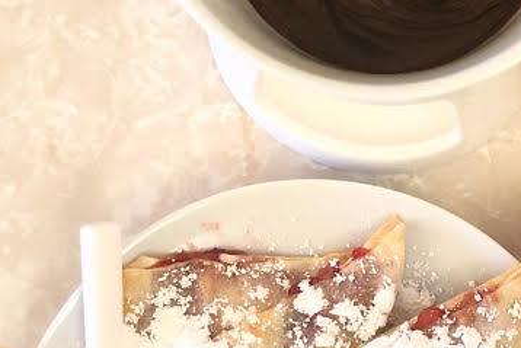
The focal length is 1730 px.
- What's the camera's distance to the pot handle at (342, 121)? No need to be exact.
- Its depth is about 0.58 m.
